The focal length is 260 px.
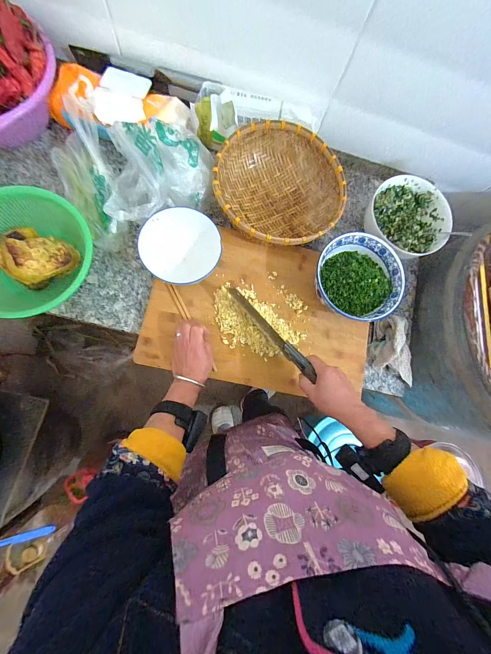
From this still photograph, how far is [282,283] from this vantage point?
55.0cm

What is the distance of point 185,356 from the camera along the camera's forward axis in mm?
457

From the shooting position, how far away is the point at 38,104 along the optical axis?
49.4 centimetres

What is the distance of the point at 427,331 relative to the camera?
566mm

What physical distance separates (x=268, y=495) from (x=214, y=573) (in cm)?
7.9

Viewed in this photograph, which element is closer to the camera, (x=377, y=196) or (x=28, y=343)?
(x=377, y=196)

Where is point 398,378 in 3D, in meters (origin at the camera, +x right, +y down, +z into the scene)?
(0.338, 0.114, 0.564)

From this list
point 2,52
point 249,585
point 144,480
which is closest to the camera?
point 249,585

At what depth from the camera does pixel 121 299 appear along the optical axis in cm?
52.6

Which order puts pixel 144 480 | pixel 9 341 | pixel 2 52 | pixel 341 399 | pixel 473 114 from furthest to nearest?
pixel 9 341, pixel 473 114, pixel 2 52, pixel 341 399, pixel 144 480

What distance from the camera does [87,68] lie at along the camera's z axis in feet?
1.73

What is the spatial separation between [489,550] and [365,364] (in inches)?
12.86

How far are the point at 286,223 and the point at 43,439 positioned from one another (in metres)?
0.85

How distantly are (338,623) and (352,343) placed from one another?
0.45m

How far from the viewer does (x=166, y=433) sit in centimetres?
37.2

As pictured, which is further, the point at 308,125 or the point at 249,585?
the point at 308,125

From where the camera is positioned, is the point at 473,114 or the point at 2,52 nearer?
the point at 2,52

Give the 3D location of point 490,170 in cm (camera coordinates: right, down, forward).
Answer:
(55.5, -35.6, 58.1)

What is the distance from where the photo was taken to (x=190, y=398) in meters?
0.44

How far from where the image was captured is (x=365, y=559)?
0.20 meters

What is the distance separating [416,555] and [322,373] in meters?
0.24

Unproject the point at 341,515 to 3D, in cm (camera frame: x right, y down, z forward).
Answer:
(8.8, 17.4, 23.6)

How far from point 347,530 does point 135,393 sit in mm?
1129
